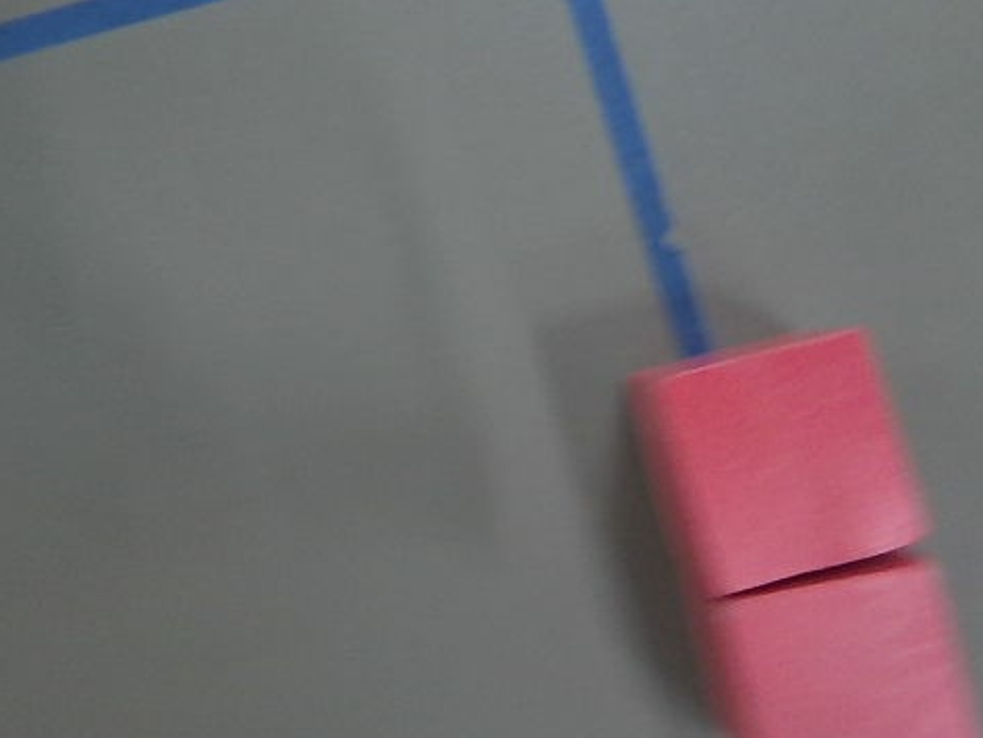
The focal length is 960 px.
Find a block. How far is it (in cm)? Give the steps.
Position in the image: (772, 442)
Endpoints: (748, 348), (809, 572)
Apparent span = √((809 - 748)² + (572 - 348)²) = 232 px
Actual span ≈ 5.2 cm
Distance = focal length × actual span / apparent span = 960 × 5.2 / 232 = 21.5 cm
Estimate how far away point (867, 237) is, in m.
0.269
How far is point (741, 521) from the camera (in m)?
0.217
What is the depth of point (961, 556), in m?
0.265
